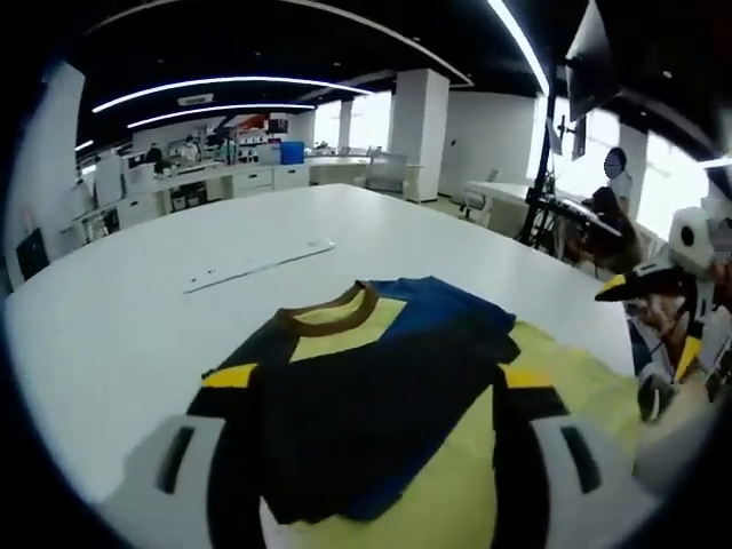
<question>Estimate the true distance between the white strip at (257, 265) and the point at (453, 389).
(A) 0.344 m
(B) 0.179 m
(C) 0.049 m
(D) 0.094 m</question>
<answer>A</answer>
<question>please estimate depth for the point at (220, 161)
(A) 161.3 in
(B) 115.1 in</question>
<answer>A</answer>
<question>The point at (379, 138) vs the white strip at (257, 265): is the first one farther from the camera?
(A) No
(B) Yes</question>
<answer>B</answer>
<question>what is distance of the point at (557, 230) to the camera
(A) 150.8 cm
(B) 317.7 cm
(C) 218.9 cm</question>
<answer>A</answer>
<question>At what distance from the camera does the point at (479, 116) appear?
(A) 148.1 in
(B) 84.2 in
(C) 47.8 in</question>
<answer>A</answer>
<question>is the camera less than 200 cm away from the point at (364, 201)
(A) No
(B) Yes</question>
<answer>B</answer>
